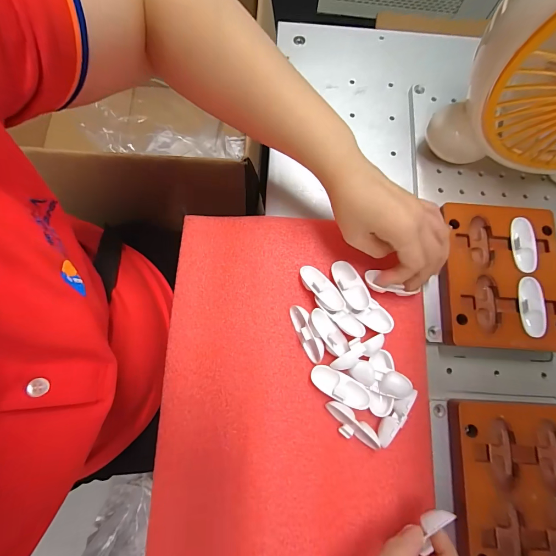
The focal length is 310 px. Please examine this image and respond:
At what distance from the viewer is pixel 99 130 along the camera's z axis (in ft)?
1.73

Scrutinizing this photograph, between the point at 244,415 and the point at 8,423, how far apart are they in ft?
0.57

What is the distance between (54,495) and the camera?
203 millimetres

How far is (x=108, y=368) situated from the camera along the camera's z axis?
24.1cm

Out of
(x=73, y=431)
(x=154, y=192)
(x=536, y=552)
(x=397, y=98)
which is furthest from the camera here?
(x=154, y=192)

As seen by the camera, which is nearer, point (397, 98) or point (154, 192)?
point (397, 98)

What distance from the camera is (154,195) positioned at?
483 millimetres

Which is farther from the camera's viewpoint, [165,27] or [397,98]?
[397,98]

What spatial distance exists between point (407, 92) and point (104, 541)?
78.9 cm

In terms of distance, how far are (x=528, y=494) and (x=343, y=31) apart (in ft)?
1.81

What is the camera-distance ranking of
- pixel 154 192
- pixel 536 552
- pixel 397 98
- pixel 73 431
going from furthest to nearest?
pixel 154 192 → pixel 397 98 → pixel 536 552 → pixel 73 431

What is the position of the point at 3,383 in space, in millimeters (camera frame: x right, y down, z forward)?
(-166, 64, 186)

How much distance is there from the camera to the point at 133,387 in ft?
1.15

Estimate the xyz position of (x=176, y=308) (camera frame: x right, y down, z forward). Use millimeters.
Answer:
(-107, 32, 324)

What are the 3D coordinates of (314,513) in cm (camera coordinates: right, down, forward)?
(3.3, 21.0, 27.5)

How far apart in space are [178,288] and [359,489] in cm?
26.0

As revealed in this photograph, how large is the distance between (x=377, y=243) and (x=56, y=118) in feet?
1.74

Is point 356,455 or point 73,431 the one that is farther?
point 356,455

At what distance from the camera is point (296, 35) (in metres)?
0.41

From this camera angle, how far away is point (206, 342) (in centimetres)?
31.2

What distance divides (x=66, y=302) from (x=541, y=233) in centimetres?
43.7

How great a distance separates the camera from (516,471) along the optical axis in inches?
10.74

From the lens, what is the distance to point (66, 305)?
194 mm
